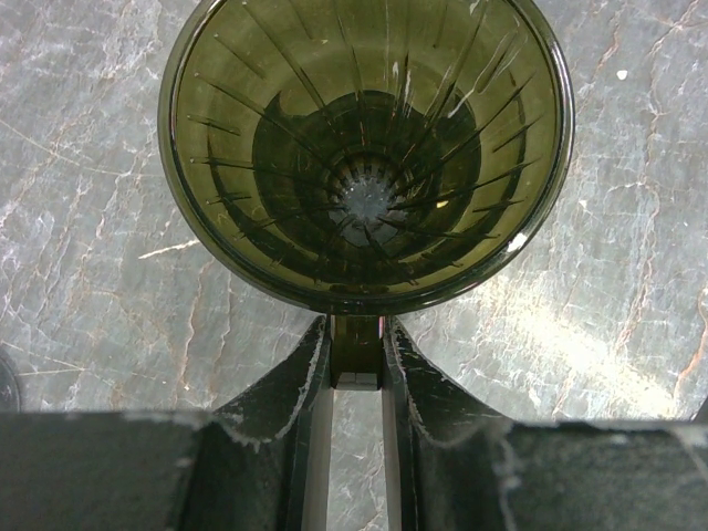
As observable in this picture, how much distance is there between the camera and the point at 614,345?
0.288 m

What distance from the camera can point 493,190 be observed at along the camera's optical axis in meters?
0.140

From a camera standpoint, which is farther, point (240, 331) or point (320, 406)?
point (240, 331)

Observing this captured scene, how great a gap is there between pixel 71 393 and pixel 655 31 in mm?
453

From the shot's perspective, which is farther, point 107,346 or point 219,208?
point 107,346

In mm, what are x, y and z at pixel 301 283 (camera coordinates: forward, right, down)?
(121, -13, 5)

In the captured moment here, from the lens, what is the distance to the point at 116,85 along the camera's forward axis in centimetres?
32.7

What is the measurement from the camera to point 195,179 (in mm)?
124

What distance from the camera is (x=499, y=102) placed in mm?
140

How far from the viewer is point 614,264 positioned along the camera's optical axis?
11.69 inches

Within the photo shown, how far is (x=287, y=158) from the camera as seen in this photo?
16.4 cm

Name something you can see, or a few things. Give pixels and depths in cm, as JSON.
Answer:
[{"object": "dripper", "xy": [365, 155], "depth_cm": 18.2}]

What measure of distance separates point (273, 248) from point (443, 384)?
66 millimetres

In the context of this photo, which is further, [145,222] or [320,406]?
[145,222]

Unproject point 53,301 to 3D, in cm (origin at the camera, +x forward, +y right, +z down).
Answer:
(30.0, -18.8, 2.2)

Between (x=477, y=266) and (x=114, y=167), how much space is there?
283 millimetres

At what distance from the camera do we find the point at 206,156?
0.433 feet

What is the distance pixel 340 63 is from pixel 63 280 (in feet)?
0.796
